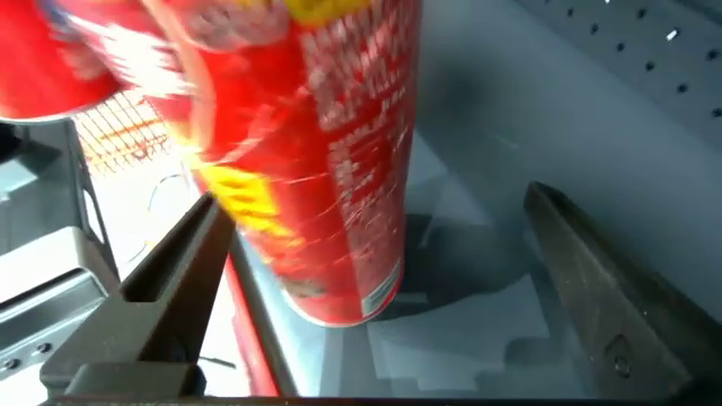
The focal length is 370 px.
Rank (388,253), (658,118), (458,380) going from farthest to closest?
1. (658,118)
2. (458,380)
3. (388,253)

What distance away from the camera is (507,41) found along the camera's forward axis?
29.6 centimetres

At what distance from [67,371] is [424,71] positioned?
279mm

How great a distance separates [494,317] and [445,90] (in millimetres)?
167

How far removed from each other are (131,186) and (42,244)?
1.084 m

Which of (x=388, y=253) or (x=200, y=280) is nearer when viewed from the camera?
(x=200, y=280)

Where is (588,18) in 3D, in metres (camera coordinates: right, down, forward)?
(0.166, -0.133, 0.265)

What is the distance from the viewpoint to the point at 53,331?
33.0 centimetres

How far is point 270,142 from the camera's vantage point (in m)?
0.069

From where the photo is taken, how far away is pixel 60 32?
0.159m

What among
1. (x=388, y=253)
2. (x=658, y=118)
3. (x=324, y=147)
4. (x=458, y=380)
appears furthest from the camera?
(x=658, y=118)

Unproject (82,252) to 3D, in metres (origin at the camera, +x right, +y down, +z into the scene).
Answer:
(-0.258, 0.047, 0.341)

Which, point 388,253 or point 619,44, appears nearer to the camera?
point 388,253

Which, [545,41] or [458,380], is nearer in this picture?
[458,380]

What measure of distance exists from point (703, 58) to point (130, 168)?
5.038 ft

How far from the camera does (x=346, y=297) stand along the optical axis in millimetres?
139

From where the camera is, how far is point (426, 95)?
27.5 cm

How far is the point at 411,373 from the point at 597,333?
11.4cm

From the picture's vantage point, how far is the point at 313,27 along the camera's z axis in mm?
54

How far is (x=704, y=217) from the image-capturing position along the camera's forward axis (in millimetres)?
216

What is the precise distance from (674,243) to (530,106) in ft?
0.399

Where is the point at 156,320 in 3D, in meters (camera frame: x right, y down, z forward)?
(-0.040, 0.023, 0.072)

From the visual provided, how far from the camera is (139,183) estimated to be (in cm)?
129.9
